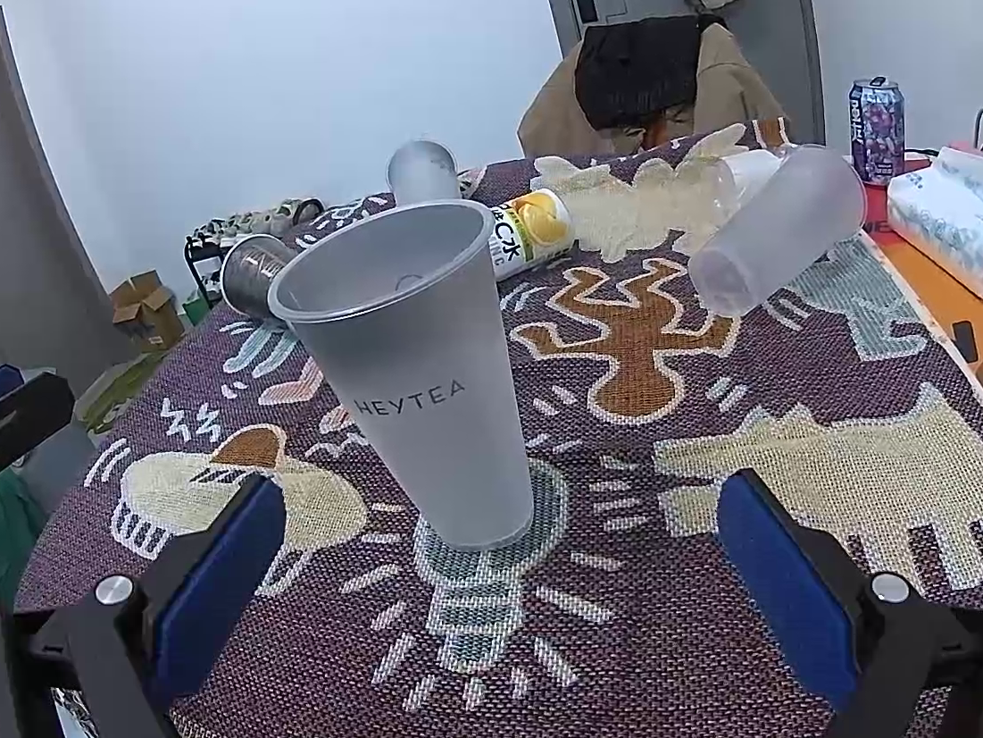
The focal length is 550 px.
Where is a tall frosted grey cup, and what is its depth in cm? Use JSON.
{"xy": [392, 304], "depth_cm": 16.3}
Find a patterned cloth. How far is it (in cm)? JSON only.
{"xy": [586, 691], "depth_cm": 17.6}
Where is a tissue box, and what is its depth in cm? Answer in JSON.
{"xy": [957, 211], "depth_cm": 30.9}
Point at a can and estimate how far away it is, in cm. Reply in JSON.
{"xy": [531, 227], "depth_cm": 46.1}
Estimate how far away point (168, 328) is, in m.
2.436
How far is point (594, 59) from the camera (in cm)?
106.6
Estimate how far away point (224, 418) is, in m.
0.404
